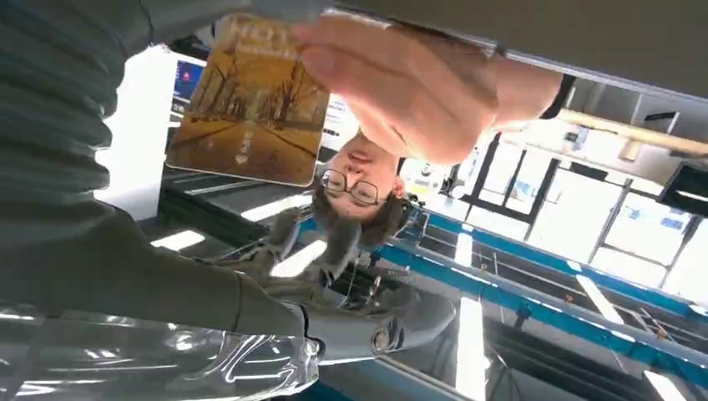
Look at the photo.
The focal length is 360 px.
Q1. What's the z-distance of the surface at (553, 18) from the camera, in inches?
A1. The distance from the camera to the surface at (553, 18) is 6.0 in.

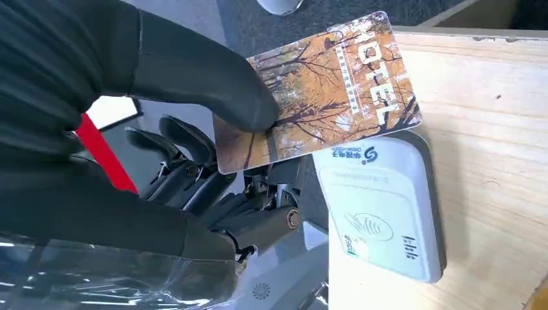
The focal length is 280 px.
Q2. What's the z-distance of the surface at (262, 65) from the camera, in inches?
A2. The distance from the camera to the surface at (262, 65) is 5.0 in.

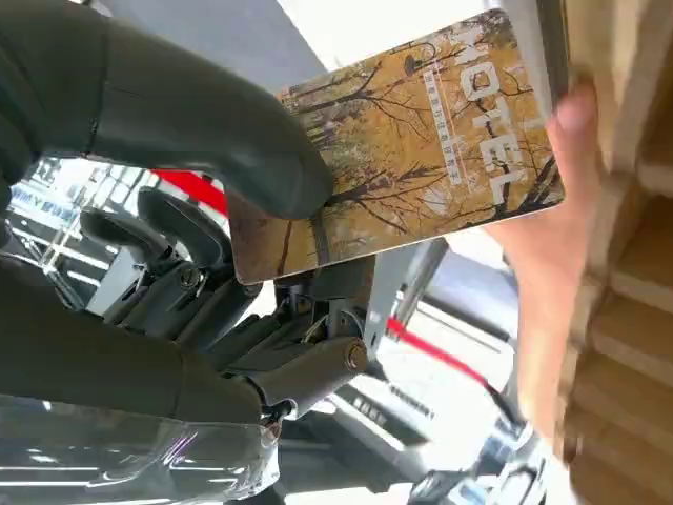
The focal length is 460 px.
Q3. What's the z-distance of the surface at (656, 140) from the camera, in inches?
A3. The distance from the camera to the surface at (656, 140) is 2.8 in.

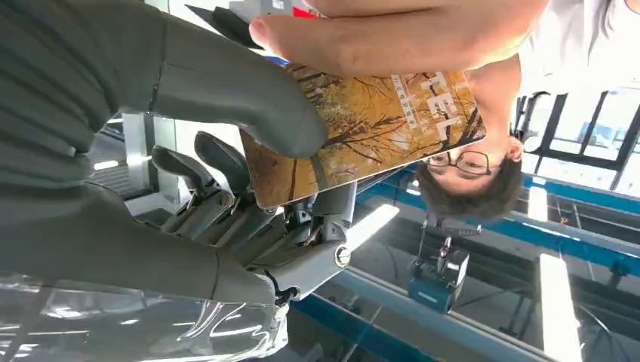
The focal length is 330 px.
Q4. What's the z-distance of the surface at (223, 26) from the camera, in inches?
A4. The distance from the camera to the surface at (223, 26) is 45.5 in.

